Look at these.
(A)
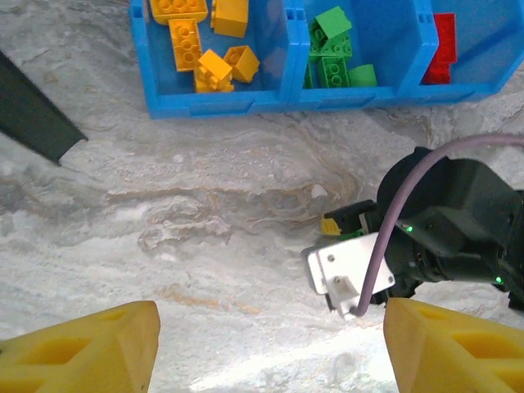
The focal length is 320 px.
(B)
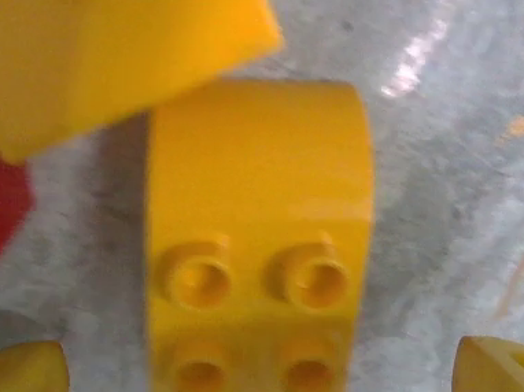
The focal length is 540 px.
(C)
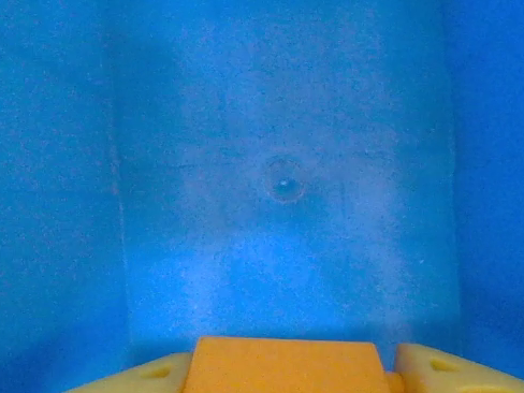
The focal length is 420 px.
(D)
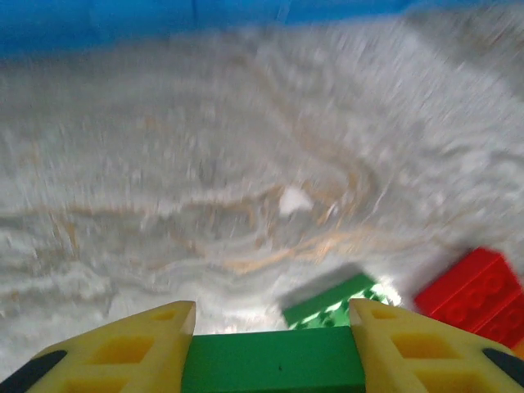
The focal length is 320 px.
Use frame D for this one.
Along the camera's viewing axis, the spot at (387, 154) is 21.2cm out.
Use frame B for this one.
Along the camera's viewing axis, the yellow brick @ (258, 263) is 7.6cm out.
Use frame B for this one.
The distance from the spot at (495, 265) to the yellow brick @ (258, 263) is 5.5cm.
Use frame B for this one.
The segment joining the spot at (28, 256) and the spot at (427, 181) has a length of 7.2cm.
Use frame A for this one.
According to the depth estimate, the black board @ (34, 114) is 25.9cm from the camera.
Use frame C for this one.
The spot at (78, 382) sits 12.4cm from the camera.
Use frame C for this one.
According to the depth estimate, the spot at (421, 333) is 15.1cm from the camera.
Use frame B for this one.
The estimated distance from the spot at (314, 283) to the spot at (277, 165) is 1.8cm.
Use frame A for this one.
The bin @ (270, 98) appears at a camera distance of 35.6cm.
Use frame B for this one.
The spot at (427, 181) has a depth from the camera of 9.7cm.
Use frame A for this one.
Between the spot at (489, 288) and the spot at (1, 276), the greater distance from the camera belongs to the spot at (489, 288).
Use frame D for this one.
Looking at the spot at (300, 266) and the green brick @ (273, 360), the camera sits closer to the green brick @ (273, 360).
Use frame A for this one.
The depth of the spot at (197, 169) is 38.6cm.
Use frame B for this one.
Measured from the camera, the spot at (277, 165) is 7.4cm away.
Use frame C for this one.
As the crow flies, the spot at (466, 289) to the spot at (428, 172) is 4.5cm.
